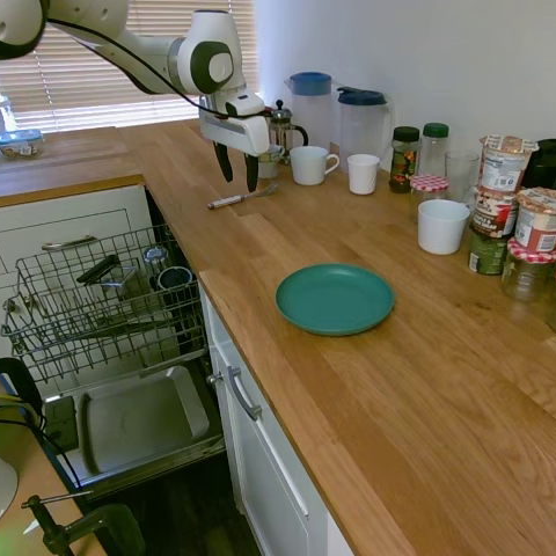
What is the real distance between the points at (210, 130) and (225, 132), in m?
0.059
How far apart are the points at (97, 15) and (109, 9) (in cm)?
1.7
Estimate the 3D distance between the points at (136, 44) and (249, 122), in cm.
22.8
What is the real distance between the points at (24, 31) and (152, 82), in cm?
38.2
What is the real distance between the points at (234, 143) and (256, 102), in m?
0.103
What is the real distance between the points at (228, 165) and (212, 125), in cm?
9.6
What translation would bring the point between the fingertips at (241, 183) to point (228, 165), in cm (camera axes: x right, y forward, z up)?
-3.0, 0.2, 4.3
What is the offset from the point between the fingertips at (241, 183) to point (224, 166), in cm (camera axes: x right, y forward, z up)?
-4.0, -0.2, 3.9
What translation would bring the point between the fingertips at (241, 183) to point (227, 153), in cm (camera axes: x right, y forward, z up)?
-2.9, -1.3, 6.6
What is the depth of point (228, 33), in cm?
81.3
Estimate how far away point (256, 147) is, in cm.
88.9
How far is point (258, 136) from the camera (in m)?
0.884
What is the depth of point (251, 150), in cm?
89.8
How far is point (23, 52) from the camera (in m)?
0.445
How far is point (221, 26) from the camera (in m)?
0.798
